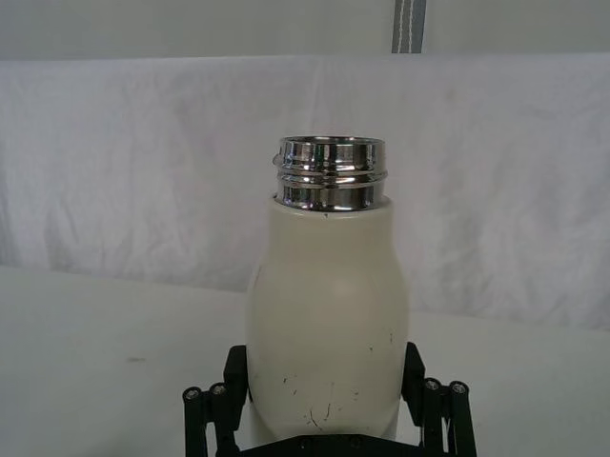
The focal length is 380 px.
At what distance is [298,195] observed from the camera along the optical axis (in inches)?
5.08

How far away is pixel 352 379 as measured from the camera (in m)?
0.137

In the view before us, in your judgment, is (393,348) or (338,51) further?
(338,51)

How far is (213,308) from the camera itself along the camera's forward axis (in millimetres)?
467

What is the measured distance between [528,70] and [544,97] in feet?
0.119

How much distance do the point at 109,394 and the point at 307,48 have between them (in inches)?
25.13

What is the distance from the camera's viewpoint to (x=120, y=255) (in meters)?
0.612

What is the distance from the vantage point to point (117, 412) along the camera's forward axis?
0.998ft

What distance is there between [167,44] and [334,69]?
466 mm

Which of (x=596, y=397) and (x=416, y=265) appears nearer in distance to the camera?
(x=596, y=397)

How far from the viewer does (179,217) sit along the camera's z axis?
1.868 ft

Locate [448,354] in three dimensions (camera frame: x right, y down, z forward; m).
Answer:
(0.142, 0.123, 0.381)

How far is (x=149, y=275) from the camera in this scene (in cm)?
61.1

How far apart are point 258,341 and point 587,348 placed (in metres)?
0.402

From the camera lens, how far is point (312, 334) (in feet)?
0.430

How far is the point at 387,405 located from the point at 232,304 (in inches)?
14.12

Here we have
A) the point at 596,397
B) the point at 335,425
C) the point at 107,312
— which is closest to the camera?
the point at 335,425

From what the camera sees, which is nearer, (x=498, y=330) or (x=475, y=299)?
(x=498, y=330)

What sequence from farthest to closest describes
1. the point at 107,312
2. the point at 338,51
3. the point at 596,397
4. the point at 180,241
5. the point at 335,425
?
the point at 338,51
the point at 180,241
the point at 107,312
the point at 596,397
the point at 335,425

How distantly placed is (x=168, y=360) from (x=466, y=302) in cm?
39.0

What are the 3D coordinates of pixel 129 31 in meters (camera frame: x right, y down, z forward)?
(-0.368, -0.416, 0.763)

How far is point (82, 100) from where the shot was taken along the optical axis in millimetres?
546

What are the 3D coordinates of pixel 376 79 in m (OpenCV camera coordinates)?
(0.083, -0.191, 0.461)
